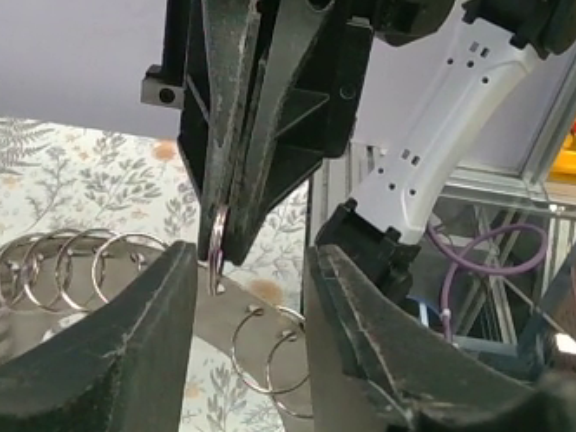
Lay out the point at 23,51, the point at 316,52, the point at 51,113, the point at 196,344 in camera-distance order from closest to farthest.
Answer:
the point at 316,52 → the point at 196,344 → the point at 23,51 → the point at 51,113

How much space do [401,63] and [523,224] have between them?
0.253 m

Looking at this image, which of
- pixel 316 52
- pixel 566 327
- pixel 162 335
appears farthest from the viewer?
pixel 566 327

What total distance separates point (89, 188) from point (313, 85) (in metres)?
0.621

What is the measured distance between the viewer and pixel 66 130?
867 millimetres

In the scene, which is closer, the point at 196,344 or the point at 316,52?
the point at 316,52

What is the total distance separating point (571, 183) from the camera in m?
0.939

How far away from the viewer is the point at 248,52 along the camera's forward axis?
18.7 centimetres

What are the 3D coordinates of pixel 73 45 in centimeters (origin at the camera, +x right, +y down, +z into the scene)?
(-27.7, -22.0, 85.0)

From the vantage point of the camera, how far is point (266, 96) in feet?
0.599

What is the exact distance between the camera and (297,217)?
31.87 inches

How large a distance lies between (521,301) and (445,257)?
0.095 meters

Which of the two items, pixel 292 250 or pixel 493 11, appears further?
pixel 292 250

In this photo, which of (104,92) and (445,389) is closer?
(445,389)

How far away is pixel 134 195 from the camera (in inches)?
31.32

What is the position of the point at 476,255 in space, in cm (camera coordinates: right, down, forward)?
(22.3, 4.6, 81.5)

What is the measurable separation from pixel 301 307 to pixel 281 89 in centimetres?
54.2

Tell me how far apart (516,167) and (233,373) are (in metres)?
0.510

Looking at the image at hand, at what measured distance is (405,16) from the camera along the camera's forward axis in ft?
1.073

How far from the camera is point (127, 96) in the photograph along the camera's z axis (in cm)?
89.6

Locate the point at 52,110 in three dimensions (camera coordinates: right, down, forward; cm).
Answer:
(-32.7, -14.7, 91.8)

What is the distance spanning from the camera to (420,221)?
58.6 centimetres

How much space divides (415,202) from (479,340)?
8.53 inches
